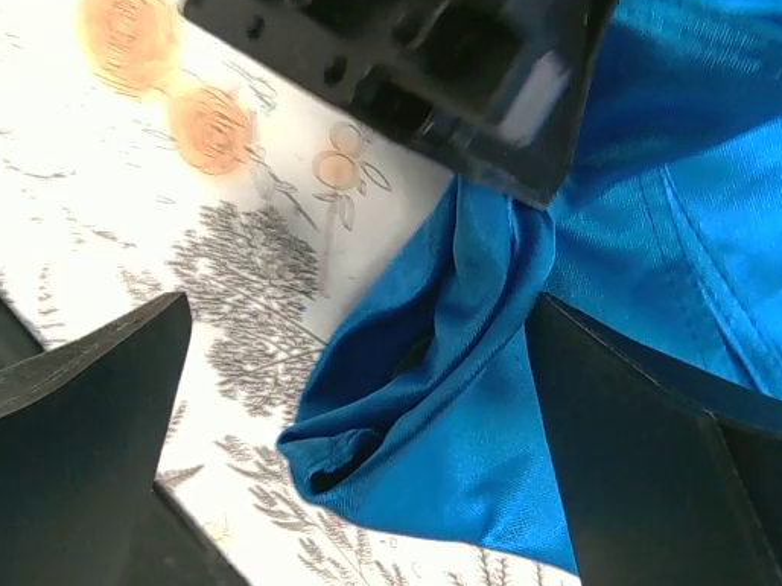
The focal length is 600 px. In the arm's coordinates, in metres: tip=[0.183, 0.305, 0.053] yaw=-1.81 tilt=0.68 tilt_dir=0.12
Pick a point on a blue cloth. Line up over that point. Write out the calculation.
Blue cloth: at (692, 230)
Spot straight below the gripper: (384, 272)
Gap right in the image ≈ 0.080 m
Gap up in the image ≈ 0.018 m
Image right, in the arm's axes = (cos(yaw), sin(yaw)) = (cos(-1.81), sin(-1.81)) = (-0.237, -0.972)
Image up, in the arm's axes = (-sin(yaw), cos(yaw)) = (0.972, -0.237)
Move = gap right · image right + gap up · image up = 0.080 · (-0.237, -0.972) + 0.018 · (0.972, -0.237) = (-0.001, -0.082) m
New position = tip + move = (0.183, 0.305) + (-0.001, -0.082) = (0.182, 0.223) m
Distance to move = √((-0.001)² + (-0.082)²) = 0.082 m
Lined up before moving (within 0.02 m)? 0.082 ≥ 0.02, so no
